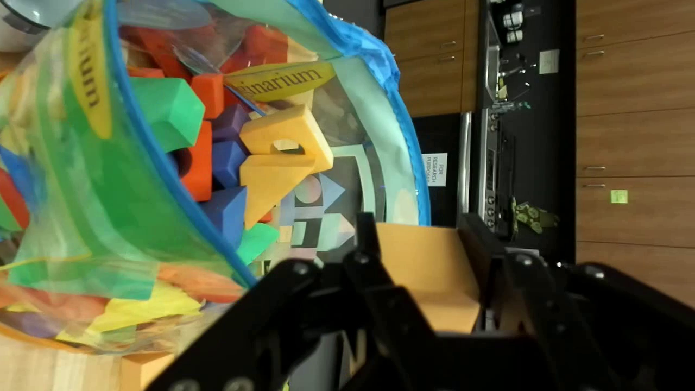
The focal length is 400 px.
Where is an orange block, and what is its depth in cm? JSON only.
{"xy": [429, 265], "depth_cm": 14.7}
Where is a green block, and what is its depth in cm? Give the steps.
Position in the image: (169, 111)
Edge pixels: (159, 78), (189, 146)
Apparent size = √((189 − 159)² + (146 − 78)²) = 74 px
Actual size ≈ 5.1 cm
Depth = focal length × actual size ÷ apparent size = 400 × 5.1 ÷ 74 = 27.6 cm
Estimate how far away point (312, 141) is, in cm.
40.4
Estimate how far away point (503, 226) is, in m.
2.606
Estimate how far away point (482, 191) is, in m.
2.421
